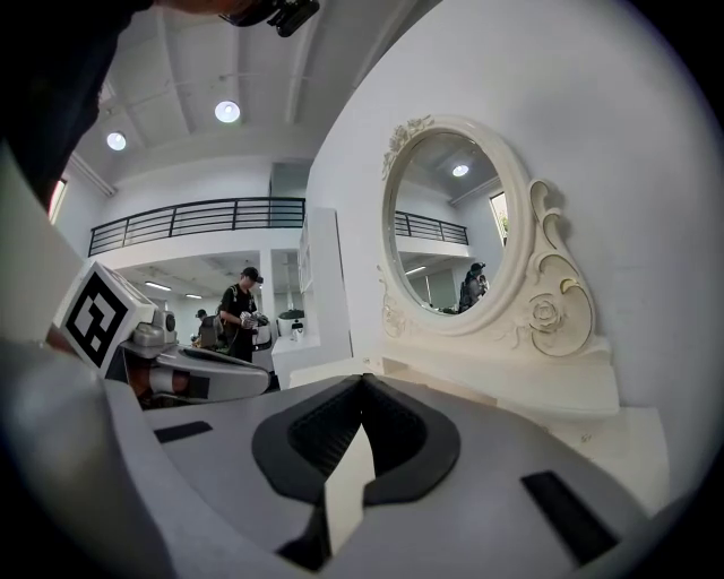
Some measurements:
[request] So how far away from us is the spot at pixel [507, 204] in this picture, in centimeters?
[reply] 24.6 centimeters
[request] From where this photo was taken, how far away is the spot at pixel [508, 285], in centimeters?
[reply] 26.6 centimeters
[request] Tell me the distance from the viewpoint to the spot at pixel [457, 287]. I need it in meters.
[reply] 0.420 meters
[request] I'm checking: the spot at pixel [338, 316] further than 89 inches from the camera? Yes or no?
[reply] No
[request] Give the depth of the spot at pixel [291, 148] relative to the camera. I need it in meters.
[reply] 3.076 meters
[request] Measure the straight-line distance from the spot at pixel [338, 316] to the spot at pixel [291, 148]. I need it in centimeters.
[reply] 412.9 centimeters
